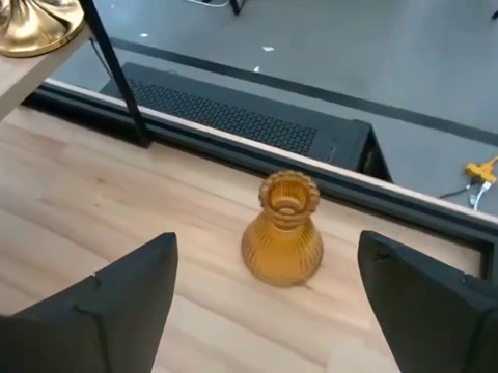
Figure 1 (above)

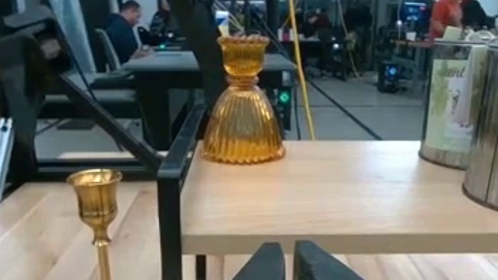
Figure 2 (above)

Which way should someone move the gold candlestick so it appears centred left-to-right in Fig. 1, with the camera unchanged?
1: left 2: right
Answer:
2
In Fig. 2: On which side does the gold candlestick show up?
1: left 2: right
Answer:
1
